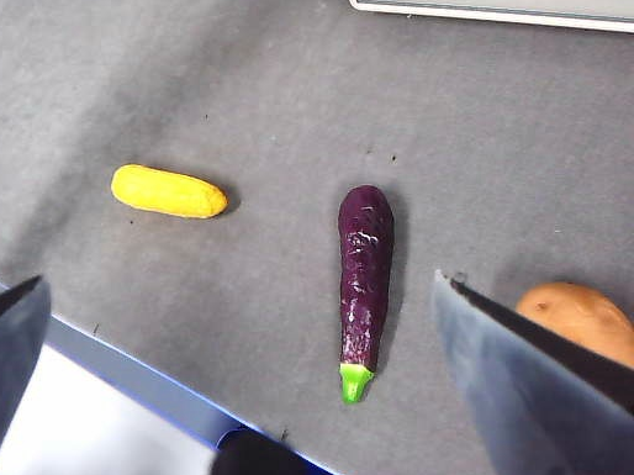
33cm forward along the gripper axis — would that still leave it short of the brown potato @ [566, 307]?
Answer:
no
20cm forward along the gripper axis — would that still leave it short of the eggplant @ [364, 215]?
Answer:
yes
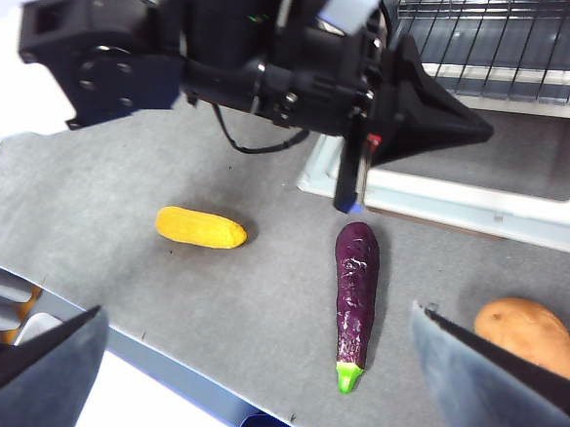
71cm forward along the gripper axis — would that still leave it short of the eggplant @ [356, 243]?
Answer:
no
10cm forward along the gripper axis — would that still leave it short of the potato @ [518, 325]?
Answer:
yes
